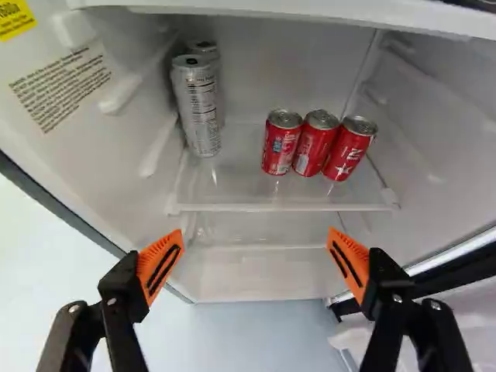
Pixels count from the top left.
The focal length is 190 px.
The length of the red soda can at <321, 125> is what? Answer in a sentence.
Measured end to end, the red soda can at <321, 125> is approximately 11.1 centimetres.
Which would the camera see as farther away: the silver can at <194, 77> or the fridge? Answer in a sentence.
Between the silver can at <194, 77> and the fridge, the more distant from the lens is the silver can.
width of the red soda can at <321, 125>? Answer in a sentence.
To grasp the red soda can at <321, 125>, the gripper must open about 5.3 centimetres.
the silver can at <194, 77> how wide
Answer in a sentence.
The silver can at <194, 77> has a width of 6.2 centimetres.
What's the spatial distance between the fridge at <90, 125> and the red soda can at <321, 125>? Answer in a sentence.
The distance from the fridge at <90, 125> to the red soda can at <321, 125> is 27.4 centimetres.
